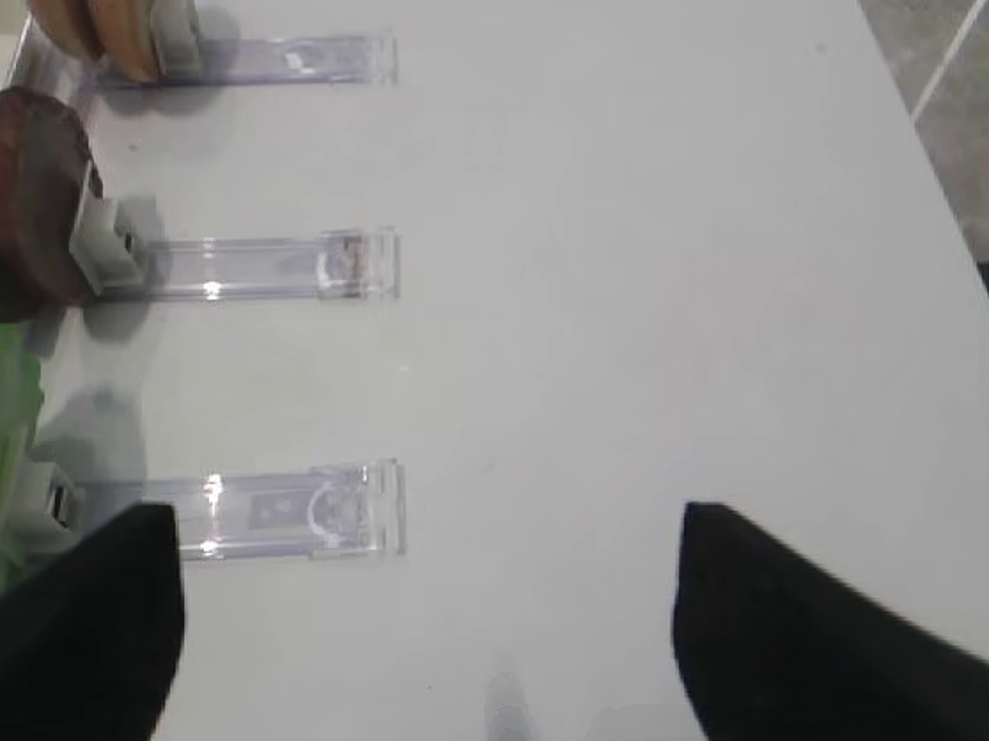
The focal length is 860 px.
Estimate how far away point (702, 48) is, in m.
0.49
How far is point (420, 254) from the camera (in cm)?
41.7
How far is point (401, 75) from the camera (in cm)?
48.1
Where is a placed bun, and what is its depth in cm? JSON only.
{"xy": [64, 13], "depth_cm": 41.1}
